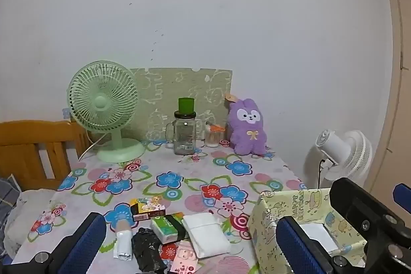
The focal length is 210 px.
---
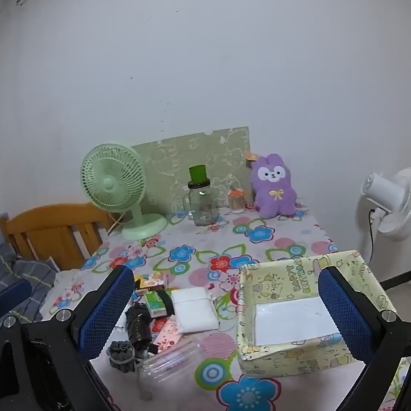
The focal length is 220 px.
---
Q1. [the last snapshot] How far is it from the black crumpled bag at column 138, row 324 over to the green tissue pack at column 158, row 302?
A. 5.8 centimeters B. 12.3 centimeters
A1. A.

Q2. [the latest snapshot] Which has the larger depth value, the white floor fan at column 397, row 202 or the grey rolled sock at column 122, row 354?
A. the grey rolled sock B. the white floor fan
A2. B.

